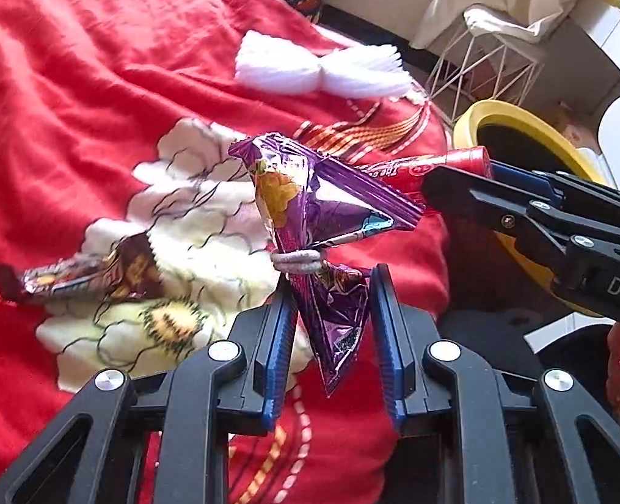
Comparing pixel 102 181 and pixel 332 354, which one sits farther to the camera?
pixel 102 181

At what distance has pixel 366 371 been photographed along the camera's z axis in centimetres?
18.4

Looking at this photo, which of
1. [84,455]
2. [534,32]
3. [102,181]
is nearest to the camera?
[84,455]

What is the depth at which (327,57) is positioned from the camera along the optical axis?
0.943 feet

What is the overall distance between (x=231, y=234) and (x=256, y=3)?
25.4cm

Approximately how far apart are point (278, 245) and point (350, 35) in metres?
1.593

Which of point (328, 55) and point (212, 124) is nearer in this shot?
point (212, 124)

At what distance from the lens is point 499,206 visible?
0.124 meters

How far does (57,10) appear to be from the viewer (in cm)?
23.8

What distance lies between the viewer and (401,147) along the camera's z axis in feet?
0.979

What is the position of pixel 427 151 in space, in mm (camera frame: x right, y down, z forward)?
(103, -86, 309)

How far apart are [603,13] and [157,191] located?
1301mm

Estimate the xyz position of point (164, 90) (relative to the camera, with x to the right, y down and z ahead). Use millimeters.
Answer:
(-106, -111, 236)

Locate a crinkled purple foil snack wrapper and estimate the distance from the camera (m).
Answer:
(316, 208), 0.105 m

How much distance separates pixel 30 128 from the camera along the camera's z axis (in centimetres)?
16.2

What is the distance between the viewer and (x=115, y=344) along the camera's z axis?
0.148 meters

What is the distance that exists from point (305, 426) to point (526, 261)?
0.202 m

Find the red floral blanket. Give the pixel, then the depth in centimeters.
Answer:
(23, 108), 16.4 centimeters

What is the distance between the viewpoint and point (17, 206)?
14.9 cm
